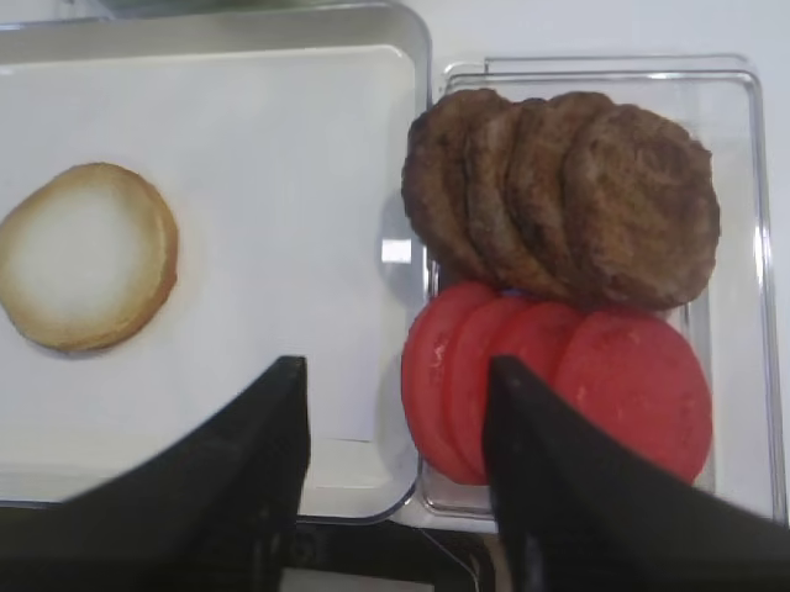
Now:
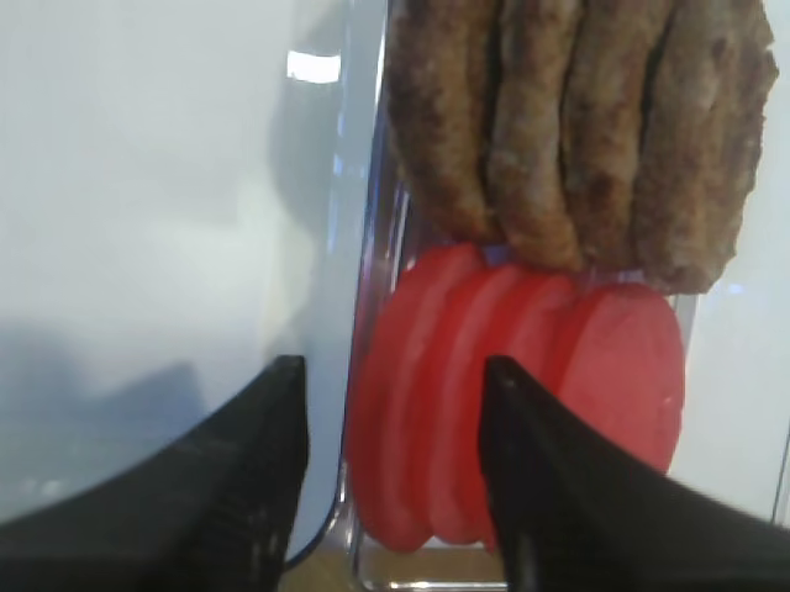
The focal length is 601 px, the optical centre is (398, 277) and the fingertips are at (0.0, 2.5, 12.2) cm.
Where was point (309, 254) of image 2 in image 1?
[402, 316]
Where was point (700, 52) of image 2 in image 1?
[584, 149]
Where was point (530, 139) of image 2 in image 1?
[486, 212]
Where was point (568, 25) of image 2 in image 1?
[497, 151]
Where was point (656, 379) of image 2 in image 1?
[673, 383]
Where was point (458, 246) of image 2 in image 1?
[469, 283]
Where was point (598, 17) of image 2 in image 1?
[519, 145]
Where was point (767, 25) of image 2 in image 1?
[676, 127]
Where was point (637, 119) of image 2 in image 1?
[553, 191]
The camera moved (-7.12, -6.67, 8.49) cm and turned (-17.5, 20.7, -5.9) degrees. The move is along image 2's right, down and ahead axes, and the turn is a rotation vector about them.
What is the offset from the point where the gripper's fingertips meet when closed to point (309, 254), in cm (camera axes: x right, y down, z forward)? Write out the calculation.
Same point in image 1: (402, 316)
Lens distortion: small
With the camera's turn undone = (402, 316) rotated by (17.5, -20.7, 5.9) degrees = (176, 112)
Parallax in y = 112 − 254 = -142 px
Pixels from centre = 112 − 277 = -165 px
Depth = (focal length × move down − pixels from centre × move ahead) ÷ parallax = (601 × (-6.67) − (-165) × 8.49) ÷ (-142) = (-4008.67 − (-1400.85)) ÷ (-142) = -2607.82 ÷ (-142) = 18.4 cm
Right of the camera = (x − centre x) × depth ÷ focal length = (309 − 398) × 18.4 ÷ 601 = -2.7 cm
Down from the camera = (y − centre y) × depth ÷ focal length = (254 − 277) × 18.4 ÷ 601 = -0.7 cm
Offset = (right, down, depth) − fingertips = (-2.7, -0.7, 18.4) − (0.0, 2.5, 12.2) = (-2.7, -3.2, 6.2) cm
Between the fingers? no
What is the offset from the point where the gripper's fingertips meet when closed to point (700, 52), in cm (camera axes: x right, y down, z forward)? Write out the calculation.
Same point in image 1: (584, 149)
Lens distortion: small
With the camera's turn undone = (584, 149) rotated by (17.5, -20.7, 5.9) degrees = (391, -41)
Parallax in x = 391 − 700 = -309 px
Pixels from centre = 391 − 398 = -7 px
Depth = (focal length × move right − pixels from centre × move ahead) ÷ parallax = (601 × (-7.12) − (-7) × 8.49) ÷ (-309) = (-4279.12 − (-59.43)) ÷ (-309) = -4219.69 ÷ (-309) = 13.7 cm
Right of the camera = (x − centre x) × depth ÷ focal length = (700 − 398) × 13.7 ÷ 601 = 6.9 cm
Down from the camera = (y − centre y) × depth ÷ focal length = (52 − 277) × 13.7 ÷ 601 = -5.1 cm
Offset = (right, down, depth) − fingertips = (6.9, -5.1, 13.7) − (0.0, 2.5, 12.2) = (6.9, -7.6, 1.5) cm
Between the fingers? no
